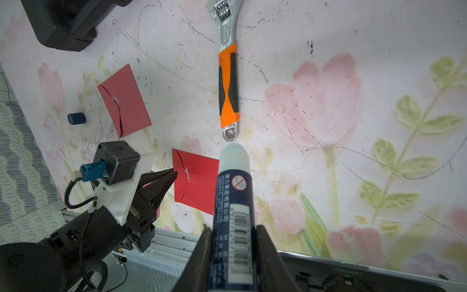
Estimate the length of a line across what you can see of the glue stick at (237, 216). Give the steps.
Actual span ≈ 2.2 cm
Opposite edges: (213, 217), (254, 216)
Span in pixels = sqrt((254 - 213)^2 + (217 - 216)^2) = 41 px
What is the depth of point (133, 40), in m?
0.28
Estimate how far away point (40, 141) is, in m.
0.54
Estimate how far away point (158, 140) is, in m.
0.32
